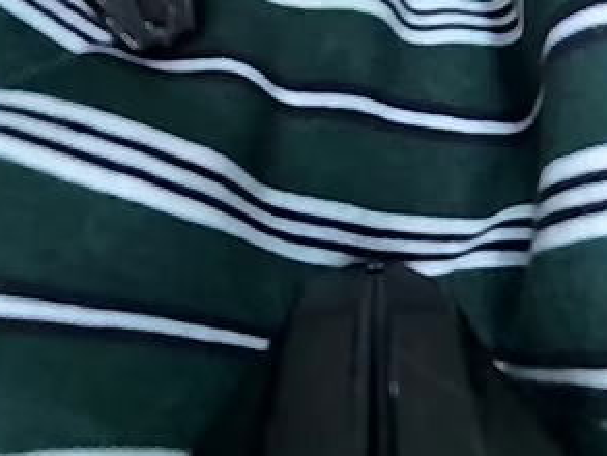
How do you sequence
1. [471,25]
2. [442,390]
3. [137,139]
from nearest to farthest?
[442,390]
[137,139]
[471,25]

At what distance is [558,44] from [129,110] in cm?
6.5

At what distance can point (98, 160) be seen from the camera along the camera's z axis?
0.287 ft

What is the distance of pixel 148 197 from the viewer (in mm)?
89

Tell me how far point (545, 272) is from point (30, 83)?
0.08 meters

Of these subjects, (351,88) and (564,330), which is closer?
(564,330)

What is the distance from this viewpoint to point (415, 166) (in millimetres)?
108

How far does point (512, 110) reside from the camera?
0.375 ft

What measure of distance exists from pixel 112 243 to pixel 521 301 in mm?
57

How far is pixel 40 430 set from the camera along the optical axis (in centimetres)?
7.2

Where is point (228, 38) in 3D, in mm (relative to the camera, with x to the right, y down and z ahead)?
(-12, -31, 104)

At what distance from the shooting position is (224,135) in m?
0.10

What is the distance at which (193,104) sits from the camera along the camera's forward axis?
0.10 metres

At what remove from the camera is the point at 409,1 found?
0.406 ft

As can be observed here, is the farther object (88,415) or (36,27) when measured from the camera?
(36,27)

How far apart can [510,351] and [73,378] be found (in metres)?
0.06

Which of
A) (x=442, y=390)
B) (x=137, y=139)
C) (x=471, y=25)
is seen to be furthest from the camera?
(x=471, y=25)

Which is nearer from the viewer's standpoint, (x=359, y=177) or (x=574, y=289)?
(x=574, y=289)

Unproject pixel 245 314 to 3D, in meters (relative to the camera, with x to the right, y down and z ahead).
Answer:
(-0.008, 0.012, 0.087)

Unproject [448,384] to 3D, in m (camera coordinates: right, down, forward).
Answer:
(0.015, 0.016, 0.064)

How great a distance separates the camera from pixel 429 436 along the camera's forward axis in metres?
0.06

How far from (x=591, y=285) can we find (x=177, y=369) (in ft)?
0.17

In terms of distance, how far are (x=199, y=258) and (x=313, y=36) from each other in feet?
0.16
